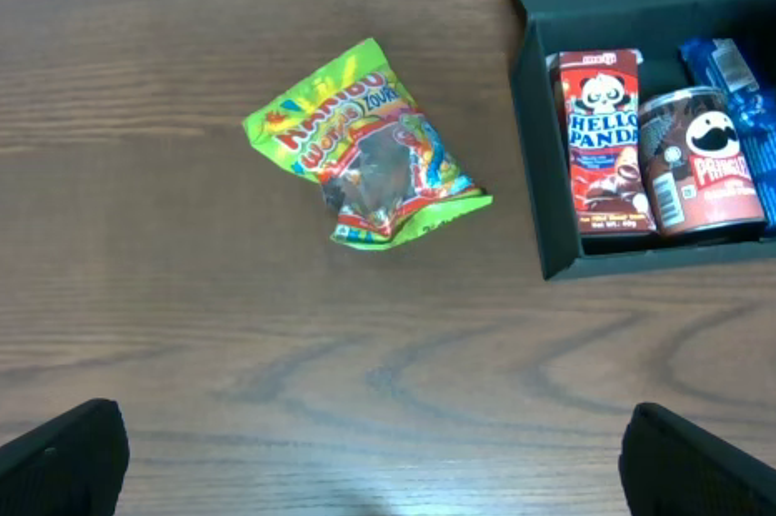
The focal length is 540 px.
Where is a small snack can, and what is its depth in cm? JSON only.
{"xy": [691, 160], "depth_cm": 37.2}
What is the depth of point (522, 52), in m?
0.421
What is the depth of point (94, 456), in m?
0.086
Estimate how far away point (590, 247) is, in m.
0.401
